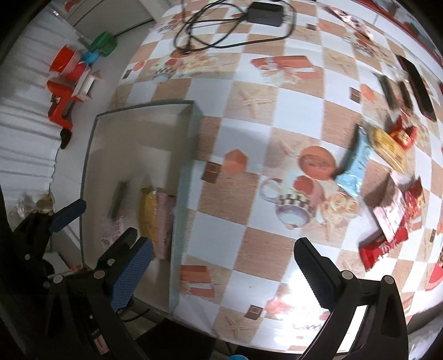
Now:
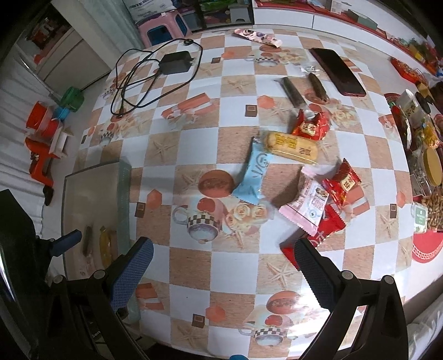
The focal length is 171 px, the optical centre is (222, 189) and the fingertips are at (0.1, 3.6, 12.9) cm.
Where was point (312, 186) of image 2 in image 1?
[398, 194]
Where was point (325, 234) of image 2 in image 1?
[396, 242]
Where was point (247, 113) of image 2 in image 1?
[351, 96]
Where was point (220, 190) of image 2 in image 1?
[322, 172]
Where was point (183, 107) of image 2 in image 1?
[280, 62]
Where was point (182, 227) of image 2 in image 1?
[269, 205]
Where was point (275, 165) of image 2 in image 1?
[372, 162]
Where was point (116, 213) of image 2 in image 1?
[174, 170]
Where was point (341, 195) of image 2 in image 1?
[413, 210]
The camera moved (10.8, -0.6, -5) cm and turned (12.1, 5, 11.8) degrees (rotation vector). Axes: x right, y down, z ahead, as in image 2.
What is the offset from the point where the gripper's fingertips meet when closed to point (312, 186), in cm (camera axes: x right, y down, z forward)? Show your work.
In image 1: (398, 194)
Lens distortion: too large to triangulate
Estimated depth: about 20.9 cm
Right of the camera: about 12.1 cm
Down from the camera: about -0.3 cm
From the fingertips = (right, down, depth) - fingertips = (12.1, -0.3, 20.9) - (0.1, 3.6, 12.9) = (12.0, -3.9, 8.0) cm
Between the fingers? no
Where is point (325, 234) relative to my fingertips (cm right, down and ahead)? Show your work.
In image 1: (396, 242)
Lens distortion: too large to triangulate
Estimated depth: about 19.0 cm
Right of the camera: about 13.5 cm
Down from the camera: about 5.9 cm
From the fingertips = (right, down, depth) - fingertips = (13.5, 5.9, 19.0) - (0.1, 3.6, 12.9) = (13.4, 2.3, 6.1) cm
Between the fingers? no
